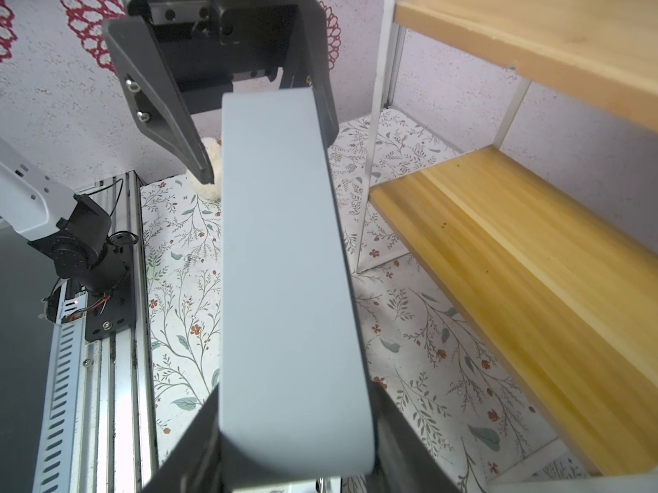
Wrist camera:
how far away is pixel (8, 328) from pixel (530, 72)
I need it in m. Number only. 0.699
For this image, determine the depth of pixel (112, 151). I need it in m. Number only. 0.591
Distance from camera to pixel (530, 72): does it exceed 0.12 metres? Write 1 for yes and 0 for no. 1
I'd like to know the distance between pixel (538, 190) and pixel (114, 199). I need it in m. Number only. 0.764
